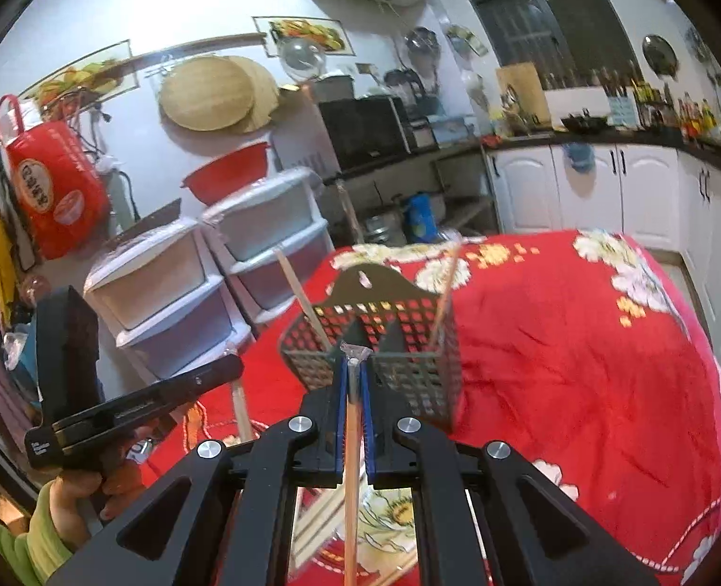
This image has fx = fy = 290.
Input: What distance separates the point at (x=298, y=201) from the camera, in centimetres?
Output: Roughly 82.1 centimetres from the viewpoint.
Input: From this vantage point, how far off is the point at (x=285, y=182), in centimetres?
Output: The point at (x=285, y=182) sits about 73.9 centimetres away.
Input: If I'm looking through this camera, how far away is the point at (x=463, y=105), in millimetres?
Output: Looks like 1616 millimetres.
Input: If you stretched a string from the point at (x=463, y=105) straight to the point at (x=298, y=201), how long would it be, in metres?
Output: They're about 1.580 metres apart.
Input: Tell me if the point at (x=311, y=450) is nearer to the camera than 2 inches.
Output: no
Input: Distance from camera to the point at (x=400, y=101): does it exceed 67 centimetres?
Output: yes
